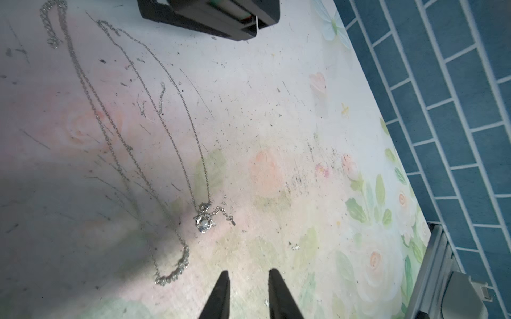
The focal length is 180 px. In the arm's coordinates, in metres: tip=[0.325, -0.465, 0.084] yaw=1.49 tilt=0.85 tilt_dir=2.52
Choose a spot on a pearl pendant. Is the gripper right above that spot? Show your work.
Pearl pendant: at (203, 221)
Spot straight below the gripper: (209, 251)
Error right in the picture ≈ -0.008 m
Error up in the picture ≈ 0.022 m
Picture right, in the arm's axes = (cos(yaw), sin(yaw)) = (cos(1.49), sin(1.49)) = (0.081, 0.997)
Picture up, in the arm's axes = (-sin(yaw), cos(yaw)) = (-0.997, 0.081)
Move = error right · picture right + error up · picture up = -0.008 · (0.081, 0.997) + 0.022 · (-0.997, 0.081) = (-0.023, -0.006) m
Goal = tip + move = (0.325, -0.465) + (-0.023, -0.006) = (0.302, -0.471) m
Length of the move = √((-0.023)² + (-0.006)²) = 0.024 m
Lined up (within 0.02 m)? 0.024 ≥ 0.02, so no
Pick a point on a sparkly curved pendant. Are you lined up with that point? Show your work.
Sparkly curved pendant: at (174, 271)
Spot straight below the gripper: (209, 251)
Error right in the picture ≈ -0.027 m
Error up in the picture ≈ -0.012 m
Picture right, in the arm's axes = (cos(yaw), sin(yaw)) = (cos(1.49), sin(1.49)) = (0.081, 0.997)
Picture up, in the arm's axes = (-sin(yaw), cos(yaw)) = (-0.997, 0.081)
Move = error right · picture right + error up · picture up = -0.027 · (0.081, 0.997) + (-0.012) · (-0.997, 0.081) = (0.010, -0.028) m
Goal = tip + move = (0.325, -0.465) + (0.010, -0.028) = (0.335, -0.493) m
Length of the move = √(0.010² + (-0.028)²) = 0.030 m
Lined up (within 0.02 m)? 0.030 ≥ 0.02, so no
